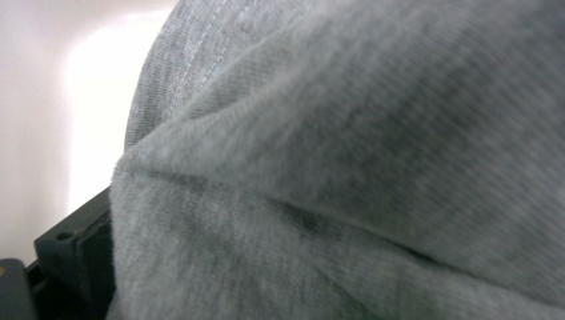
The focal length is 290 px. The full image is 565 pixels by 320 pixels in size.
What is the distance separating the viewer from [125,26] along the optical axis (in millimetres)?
134

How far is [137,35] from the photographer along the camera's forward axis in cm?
13.3

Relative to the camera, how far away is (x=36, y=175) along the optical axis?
11.7 cm

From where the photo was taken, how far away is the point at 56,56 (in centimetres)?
13.1

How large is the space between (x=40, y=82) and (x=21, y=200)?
0.053 metres

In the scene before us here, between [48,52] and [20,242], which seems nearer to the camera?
[20,242]

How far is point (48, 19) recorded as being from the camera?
5.37 inches

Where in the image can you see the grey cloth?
(333, 166)

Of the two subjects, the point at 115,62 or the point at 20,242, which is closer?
the point at 20,242

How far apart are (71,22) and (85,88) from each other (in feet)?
0.122

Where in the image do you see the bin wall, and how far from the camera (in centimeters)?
(32, 100), 12.6 centimeters

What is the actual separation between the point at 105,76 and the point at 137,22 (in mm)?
30

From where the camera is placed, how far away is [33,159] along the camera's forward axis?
0.119m

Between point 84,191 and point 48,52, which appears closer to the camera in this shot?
point 84,191

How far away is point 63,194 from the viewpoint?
11.5 cm

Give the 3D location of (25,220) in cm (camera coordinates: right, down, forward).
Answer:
(-10.0, 2.4, 11.3)

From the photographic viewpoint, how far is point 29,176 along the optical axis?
11.7 cm

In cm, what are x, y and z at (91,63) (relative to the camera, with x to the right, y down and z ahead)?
(-8.6, -4.4, 13.0)
